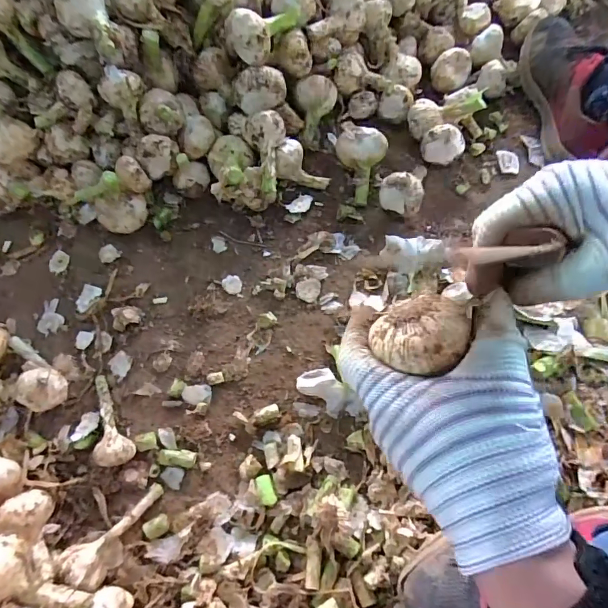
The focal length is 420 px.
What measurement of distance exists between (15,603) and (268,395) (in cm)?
29.2

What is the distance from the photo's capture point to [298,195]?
0.589 metres

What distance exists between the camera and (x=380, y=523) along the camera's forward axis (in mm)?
434

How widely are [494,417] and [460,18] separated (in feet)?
2.198

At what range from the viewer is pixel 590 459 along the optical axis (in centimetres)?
43.7

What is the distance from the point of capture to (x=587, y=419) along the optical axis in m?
0.452

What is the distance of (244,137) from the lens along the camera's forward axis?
1.849ft

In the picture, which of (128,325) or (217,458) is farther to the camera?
(128,325)

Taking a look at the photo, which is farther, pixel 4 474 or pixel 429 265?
pixel 429 265

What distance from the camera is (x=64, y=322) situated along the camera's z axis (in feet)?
1.738

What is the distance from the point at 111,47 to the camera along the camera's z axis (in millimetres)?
469

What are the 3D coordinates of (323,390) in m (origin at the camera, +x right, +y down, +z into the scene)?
(0.022, 0.097, 0.470)

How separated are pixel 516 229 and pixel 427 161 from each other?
406mm

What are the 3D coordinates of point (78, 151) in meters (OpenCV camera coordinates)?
(-0.294, -0.199, 0.547)

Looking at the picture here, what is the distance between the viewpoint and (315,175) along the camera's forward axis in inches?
23.15

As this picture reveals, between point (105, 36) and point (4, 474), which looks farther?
point (105, 36)

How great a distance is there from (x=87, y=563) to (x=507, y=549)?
39.3cm

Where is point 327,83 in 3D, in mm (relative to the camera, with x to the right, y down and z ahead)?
(32, -306, 582)

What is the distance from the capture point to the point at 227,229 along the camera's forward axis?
1.882ft

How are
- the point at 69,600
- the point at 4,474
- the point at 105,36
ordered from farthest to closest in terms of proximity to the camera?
1. the point at 105,36
2. the point at 4,474
3. the point at 69,600

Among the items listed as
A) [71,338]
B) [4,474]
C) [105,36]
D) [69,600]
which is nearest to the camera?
[69,600]

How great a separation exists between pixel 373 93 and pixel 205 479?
554mm

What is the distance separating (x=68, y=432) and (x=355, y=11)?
644 mm
